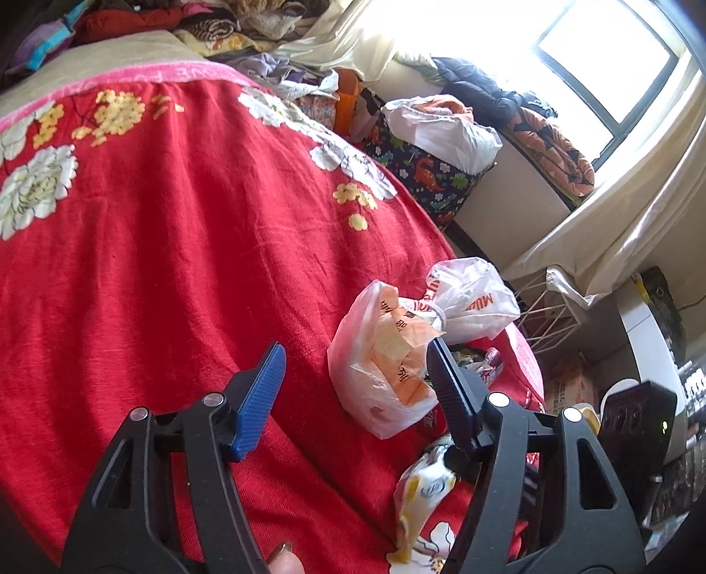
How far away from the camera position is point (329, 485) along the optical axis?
0.347 feet

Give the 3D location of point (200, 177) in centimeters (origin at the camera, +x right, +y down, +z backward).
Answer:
(-12.1, -8.3, -18.1)

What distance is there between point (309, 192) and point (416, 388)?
7.15 inches

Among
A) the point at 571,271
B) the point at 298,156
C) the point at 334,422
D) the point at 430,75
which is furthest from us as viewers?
the point at 430,75

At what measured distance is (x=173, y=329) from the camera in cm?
10.1

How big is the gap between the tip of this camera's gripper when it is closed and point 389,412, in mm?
35

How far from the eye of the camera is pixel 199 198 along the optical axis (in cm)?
17.0

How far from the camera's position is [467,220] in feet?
4.454

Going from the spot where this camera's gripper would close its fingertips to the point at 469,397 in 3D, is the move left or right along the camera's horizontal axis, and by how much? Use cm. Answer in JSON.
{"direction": "right", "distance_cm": 3.8}

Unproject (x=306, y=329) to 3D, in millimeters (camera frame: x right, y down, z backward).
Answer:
(-25, 25, -142)

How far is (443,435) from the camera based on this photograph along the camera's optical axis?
0.500ft

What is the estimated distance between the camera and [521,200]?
113.6cm

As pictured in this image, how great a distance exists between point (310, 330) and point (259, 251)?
0.193 ft

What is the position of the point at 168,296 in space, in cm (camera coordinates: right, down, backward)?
(-8.7, 0.7, -10.7)

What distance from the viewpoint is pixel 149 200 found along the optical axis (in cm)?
13.5

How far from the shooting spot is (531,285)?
1.119m

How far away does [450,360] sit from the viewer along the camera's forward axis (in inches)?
3.74

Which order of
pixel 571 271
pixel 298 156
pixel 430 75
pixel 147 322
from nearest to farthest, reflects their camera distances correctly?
pixel 147 322
pixel 298 156
pixel 571 271
pixel 430 75

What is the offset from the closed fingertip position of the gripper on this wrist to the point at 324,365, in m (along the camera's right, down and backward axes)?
(-0.014, 0.008, -0.004)

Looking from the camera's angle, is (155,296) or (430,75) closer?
(155,296)

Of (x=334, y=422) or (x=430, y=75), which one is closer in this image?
(x=334, y=422)

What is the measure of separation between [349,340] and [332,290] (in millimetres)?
71

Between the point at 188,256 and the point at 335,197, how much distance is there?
153 mm

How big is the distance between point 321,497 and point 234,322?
0.100m

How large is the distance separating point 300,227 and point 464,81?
1.410 metres

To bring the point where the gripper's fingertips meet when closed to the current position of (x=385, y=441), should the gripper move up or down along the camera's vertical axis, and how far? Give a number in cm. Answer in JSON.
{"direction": "down", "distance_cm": 5.7}

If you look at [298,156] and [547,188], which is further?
[547,188]
